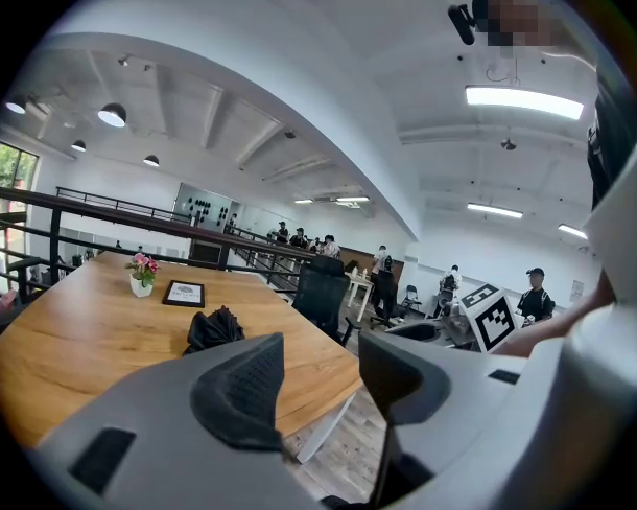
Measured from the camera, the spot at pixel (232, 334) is 33 cm away.
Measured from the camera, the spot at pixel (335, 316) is 137 cm away.
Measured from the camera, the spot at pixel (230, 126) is 321 cm away.
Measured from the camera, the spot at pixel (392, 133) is 212 cm away.
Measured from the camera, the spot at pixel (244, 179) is 524 cm away.
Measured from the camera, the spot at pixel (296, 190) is 577 cm away.
